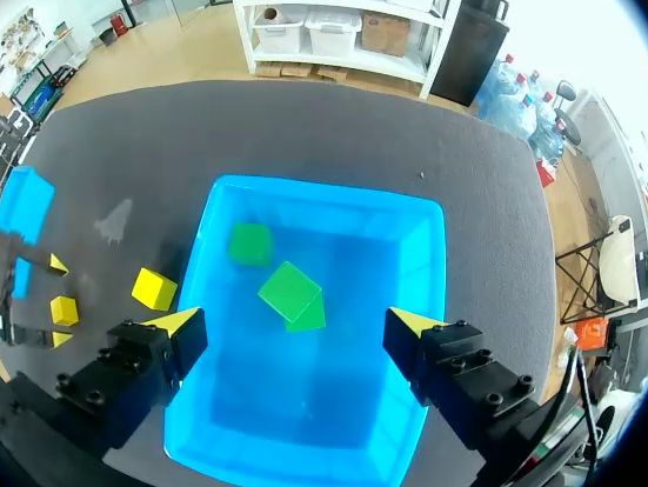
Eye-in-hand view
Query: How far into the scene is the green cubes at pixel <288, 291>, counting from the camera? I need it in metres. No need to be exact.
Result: About 0.15 m from the camera.
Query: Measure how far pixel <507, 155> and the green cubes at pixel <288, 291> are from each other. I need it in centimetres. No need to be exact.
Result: About 34 cm.
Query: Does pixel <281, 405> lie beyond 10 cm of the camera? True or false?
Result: true
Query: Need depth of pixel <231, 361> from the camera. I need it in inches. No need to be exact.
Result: About 7 in from the camera.
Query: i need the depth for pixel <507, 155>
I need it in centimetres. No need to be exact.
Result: Roughly 27 cm from the viewpoint.
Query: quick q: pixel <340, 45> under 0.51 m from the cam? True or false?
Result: false
